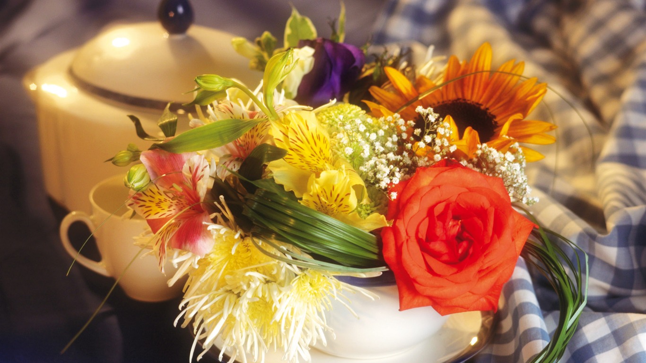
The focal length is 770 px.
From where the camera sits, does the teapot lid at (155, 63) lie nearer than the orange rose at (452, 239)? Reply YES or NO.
NO
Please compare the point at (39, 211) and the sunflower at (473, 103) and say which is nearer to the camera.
The sunflower at (473, 103)
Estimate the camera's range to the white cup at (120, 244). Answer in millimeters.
460 mm
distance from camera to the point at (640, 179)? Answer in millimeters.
536 mm
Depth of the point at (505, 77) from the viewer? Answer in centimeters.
45.9 cm
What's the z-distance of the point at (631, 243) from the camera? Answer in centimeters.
47.9 cm
